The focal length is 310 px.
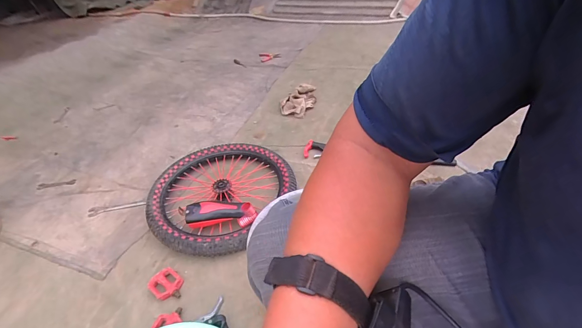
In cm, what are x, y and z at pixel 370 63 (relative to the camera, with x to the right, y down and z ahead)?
(40.2, -50.7, 155.1)

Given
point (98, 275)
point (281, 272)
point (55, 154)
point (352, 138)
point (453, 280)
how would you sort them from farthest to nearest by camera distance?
point (55, 154)
point (98, 275)
point (453, 280)
point (352, 138)
point (281, 272)

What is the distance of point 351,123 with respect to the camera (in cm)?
26.7

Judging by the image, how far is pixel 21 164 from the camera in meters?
1.339

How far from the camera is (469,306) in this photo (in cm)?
31.1

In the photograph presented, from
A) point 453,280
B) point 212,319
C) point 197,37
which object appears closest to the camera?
point 453,280

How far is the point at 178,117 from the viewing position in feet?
4.974

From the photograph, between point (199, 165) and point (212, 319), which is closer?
point (212, 319)

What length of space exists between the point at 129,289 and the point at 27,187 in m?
0.751

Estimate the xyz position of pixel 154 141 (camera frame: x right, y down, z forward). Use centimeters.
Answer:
(-63.1, -10.3, 141.3)

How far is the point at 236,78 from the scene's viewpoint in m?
1.712

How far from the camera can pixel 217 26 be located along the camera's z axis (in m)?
2.185

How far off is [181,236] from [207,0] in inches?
84.00

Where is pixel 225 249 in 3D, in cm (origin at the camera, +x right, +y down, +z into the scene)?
(-18.6, 24.2, 86.8)

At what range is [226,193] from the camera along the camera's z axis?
102.4cm

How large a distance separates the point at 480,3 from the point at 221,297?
799 millimetres

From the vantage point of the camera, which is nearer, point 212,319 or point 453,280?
point 453,280

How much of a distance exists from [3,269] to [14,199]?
35.0cm

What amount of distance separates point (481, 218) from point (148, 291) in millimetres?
814

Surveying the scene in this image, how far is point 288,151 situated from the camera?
1222 millimetres

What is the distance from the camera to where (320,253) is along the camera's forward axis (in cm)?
22.8

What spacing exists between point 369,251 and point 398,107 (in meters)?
0.111
